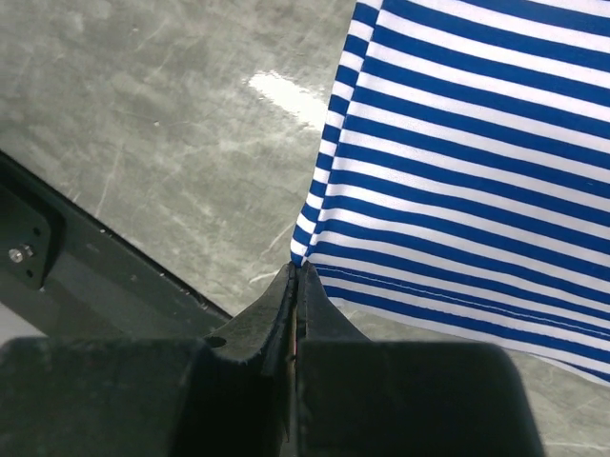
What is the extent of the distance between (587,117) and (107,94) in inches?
8.58

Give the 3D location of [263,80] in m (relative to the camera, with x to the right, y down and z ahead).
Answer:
(-0.022, -0.065, 0.167)

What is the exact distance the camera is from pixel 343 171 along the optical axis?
16.2 centimetres

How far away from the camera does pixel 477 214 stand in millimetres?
152

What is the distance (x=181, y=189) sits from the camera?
0.204m

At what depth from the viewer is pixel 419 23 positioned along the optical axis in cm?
13.5

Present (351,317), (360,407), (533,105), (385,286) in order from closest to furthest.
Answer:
(360,407) < (533,105) < (385,286) < (351,317)

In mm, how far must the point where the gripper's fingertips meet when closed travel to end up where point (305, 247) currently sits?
29

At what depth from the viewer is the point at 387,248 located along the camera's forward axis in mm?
168

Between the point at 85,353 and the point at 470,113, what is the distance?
0.472 feet

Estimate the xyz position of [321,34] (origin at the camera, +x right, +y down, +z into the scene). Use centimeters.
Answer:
(0.4, -7.8, 15.2)

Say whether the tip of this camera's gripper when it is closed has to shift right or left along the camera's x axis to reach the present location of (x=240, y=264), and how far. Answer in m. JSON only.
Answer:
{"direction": "left", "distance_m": 0.035}

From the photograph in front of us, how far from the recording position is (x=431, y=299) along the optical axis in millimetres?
173

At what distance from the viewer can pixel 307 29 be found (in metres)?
0.153

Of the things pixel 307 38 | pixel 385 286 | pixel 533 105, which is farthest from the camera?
pixel 385 286

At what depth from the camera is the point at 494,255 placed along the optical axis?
0.157m

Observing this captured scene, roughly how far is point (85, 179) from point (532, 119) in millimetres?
235

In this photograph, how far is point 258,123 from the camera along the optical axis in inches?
6.90

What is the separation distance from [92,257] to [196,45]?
15.8 centimetres

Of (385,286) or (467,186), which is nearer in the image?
(467,186)

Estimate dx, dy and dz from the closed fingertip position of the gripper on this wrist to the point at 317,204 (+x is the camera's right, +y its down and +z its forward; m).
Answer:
(0.008, -0.029, 0.021)

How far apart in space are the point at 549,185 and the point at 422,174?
0.155 feet

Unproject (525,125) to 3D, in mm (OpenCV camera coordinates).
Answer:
(78, -37, 137)

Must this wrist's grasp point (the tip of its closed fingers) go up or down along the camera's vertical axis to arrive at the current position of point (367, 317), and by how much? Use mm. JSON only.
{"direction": "down", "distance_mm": 29}

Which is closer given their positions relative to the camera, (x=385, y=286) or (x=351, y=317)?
(x=385, y=286)

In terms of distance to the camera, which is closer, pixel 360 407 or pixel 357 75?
pixel 360 407

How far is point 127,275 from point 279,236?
11.6cm
